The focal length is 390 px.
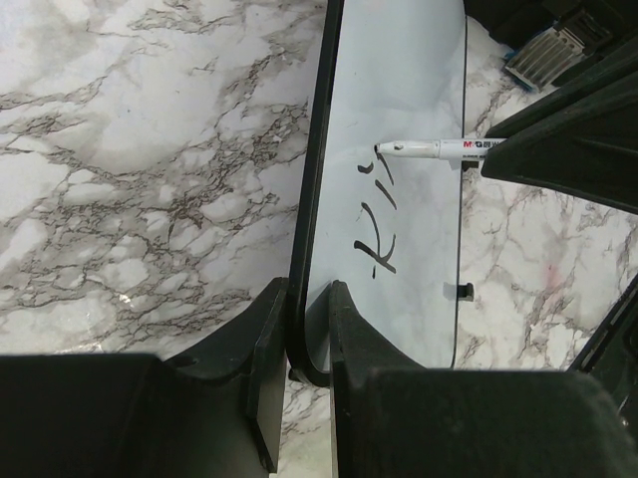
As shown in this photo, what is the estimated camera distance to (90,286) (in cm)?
28.2

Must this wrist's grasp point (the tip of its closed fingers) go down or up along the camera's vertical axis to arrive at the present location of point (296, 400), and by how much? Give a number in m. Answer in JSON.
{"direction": "down", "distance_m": 0.114}

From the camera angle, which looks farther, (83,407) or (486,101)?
(486,101)

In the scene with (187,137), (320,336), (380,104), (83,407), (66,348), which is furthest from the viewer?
(187,137)

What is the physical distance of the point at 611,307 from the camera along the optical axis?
1.699 feet

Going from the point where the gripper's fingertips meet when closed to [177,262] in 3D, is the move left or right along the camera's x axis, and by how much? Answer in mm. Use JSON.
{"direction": "left", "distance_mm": 108}

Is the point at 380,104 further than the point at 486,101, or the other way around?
the point at 486,101

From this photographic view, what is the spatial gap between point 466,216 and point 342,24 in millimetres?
328

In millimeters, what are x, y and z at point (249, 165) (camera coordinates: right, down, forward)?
(-64, -69, 348)

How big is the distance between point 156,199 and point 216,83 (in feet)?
0.398

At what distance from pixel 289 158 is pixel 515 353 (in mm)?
329

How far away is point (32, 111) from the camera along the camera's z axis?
11.27 inches

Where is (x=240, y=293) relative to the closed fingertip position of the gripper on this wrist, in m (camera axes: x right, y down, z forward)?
(-0.061, 0.023, 0.176)

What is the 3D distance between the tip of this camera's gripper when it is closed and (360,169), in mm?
60

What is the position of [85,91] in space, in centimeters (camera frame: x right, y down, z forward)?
(-18.6, -12.0, 30.3)

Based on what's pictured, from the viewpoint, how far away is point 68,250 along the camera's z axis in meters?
0.281

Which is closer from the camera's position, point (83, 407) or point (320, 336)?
point (83, 407)

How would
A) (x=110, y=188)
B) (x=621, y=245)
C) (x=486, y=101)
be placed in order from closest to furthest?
1. (x=110, y=188)
2. (x=486, y=101)
3. (x=621, y=245)

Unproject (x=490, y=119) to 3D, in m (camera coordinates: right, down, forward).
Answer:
(0.211, -0.155, 0.484)

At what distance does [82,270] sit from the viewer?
28.2 cm

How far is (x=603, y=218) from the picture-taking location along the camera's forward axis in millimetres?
544

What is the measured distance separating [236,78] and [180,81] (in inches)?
1.97

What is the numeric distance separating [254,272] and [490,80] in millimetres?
397

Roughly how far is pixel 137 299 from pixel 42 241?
0.076 metres

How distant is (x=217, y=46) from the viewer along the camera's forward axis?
354 millimetres

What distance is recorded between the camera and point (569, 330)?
18.80 inches

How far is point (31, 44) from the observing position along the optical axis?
294mm
